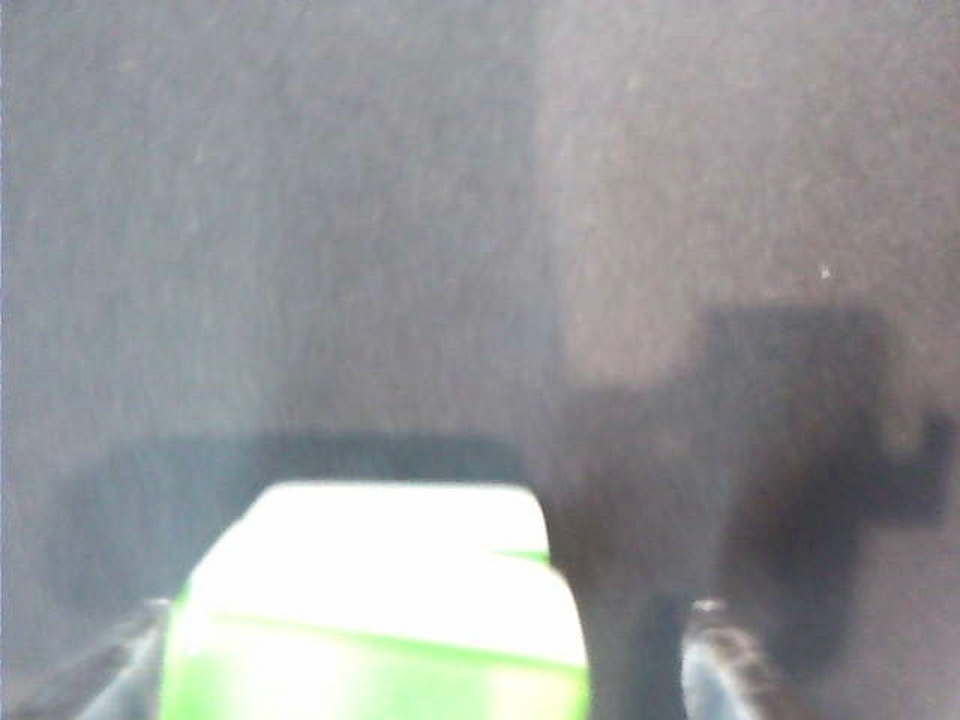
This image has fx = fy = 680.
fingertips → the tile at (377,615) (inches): 1
